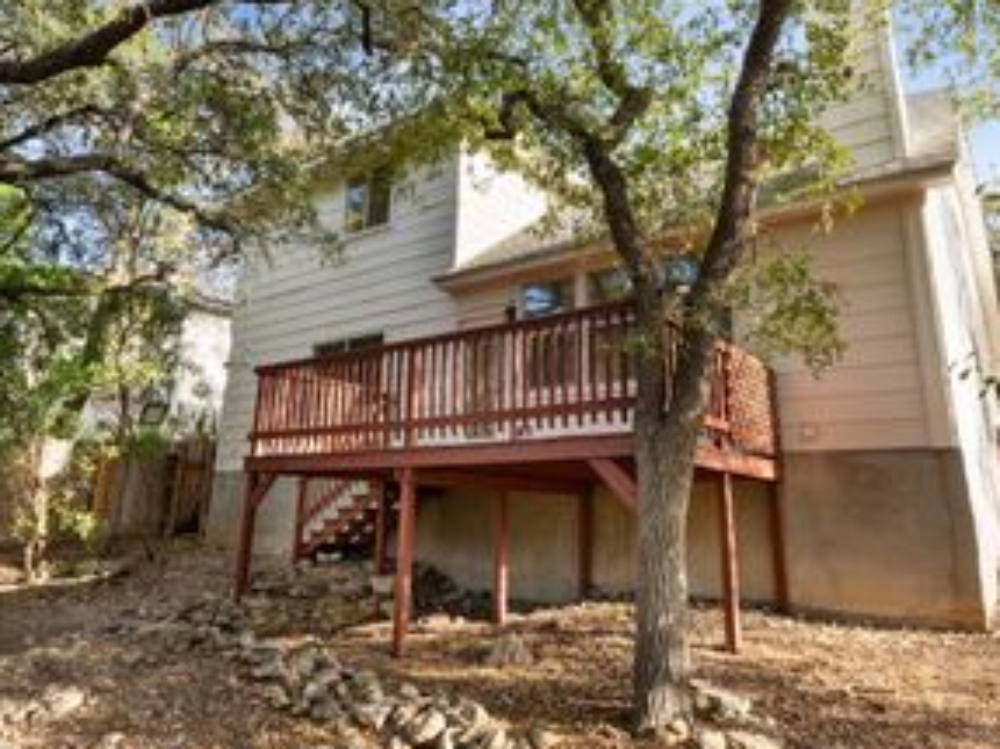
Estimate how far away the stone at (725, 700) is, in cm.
537.5
